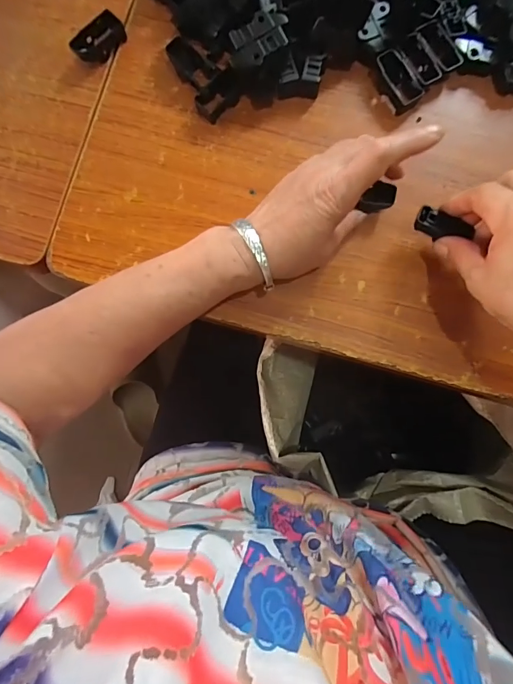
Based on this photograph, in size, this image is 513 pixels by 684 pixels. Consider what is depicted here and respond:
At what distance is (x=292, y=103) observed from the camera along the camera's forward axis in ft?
1.210

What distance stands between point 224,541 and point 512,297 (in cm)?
24.3

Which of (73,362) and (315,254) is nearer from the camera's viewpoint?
(73,362)

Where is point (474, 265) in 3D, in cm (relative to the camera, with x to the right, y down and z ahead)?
(16.0, -5.6, 28.9)

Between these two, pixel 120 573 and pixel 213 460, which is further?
pixel 213 460

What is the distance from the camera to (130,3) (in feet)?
1.232

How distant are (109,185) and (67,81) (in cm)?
11.1

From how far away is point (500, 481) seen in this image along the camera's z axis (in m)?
0.465

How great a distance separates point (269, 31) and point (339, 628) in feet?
1.420

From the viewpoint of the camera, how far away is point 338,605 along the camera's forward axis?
0.767 feet

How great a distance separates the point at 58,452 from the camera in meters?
0.820

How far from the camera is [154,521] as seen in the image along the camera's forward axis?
29.6 cm

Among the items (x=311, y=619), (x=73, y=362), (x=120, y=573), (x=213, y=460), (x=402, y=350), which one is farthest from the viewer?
(x=213, y=460)

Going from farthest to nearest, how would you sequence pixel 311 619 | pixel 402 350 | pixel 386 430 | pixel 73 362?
pixel 386 430 > pixel 402 350 > pixel 73 362 > pixel 311 619

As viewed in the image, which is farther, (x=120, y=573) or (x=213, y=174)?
(x=213, y=174)

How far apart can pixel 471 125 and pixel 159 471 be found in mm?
458

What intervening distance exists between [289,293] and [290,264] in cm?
5.2

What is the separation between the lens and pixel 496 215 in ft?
0.871

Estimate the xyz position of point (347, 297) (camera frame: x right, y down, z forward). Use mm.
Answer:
(80, -40, 348)

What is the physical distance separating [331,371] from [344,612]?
1.297ft

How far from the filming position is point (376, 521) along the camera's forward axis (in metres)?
0.426

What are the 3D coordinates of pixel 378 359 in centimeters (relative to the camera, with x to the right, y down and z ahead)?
(10.6, 1.5, 34.3)

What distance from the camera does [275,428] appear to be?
42.3 cm
